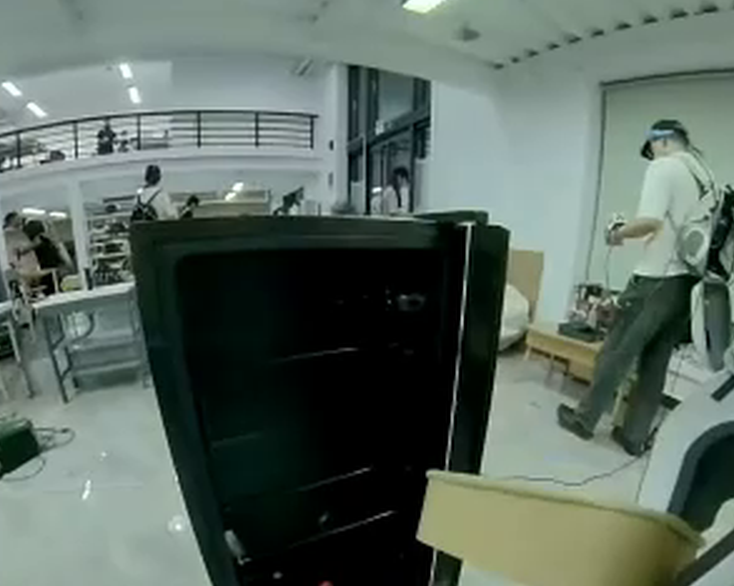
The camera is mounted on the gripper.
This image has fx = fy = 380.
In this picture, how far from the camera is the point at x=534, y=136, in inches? The point at x=534, y=136 sits about 140.5 in away.
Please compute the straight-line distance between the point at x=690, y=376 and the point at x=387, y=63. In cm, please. About 361.4 cm, straight-line.
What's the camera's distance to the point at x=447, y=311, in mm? The point at x=447, y=311 sits about 497 mm away.
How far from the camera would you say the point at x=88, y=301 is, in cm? About 256.1 cm.
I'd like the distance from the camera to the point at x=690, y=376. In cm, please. I'd estimate 218.1 cm.
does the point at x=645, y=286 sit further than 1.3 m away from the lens Yes
